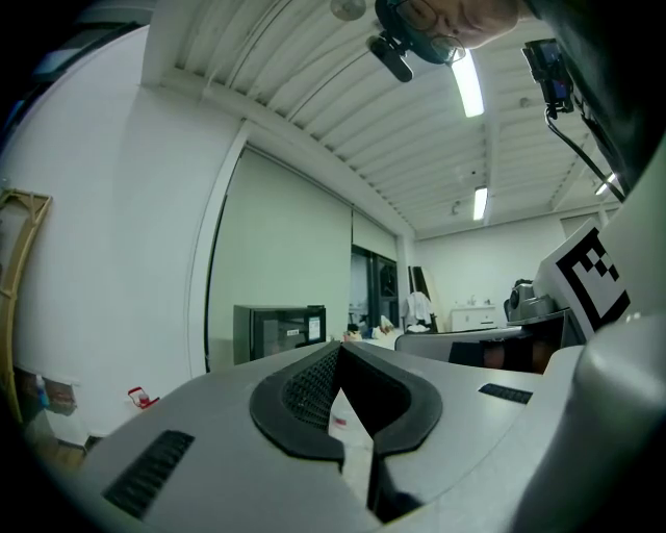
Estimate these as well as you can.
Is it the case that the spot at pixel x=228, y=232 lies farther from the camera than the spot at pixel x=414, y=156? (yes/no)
no
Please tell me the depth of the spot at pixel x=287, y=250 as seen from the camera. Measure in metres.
1.56 m
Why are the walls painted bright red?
The walls aren't red; they are white.
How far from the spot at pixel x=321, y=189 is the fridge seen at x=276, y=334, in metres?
1.98 m
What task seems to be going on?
A person seems to be handling or setting up a gripper device indoors, though the exact task isn't clear.
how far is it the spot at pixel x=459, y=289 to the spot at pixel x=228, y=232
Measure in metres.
4.54 m
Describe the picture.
A fisheye view past a gripper's black jaws shows a white room with a ribbed ceiling, bright lights, a large pale blind, a black box-shaped appliance and part of a person's face with glasses at the top.
